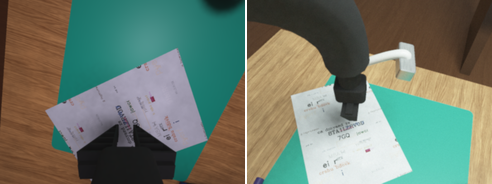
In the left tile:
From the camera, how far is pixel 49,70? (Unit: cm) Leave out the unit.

21.9

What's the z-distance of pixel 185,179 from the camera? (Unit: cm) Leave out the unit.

24.8

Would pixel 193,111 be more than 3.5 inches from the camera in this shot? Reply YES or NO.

YES.

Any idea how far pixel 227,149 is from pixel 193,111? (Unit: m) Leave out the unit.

0.129

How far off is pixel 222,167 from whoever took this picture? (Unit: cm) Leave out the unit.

23.9

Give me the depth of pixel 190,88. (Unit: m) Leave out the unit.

0.210

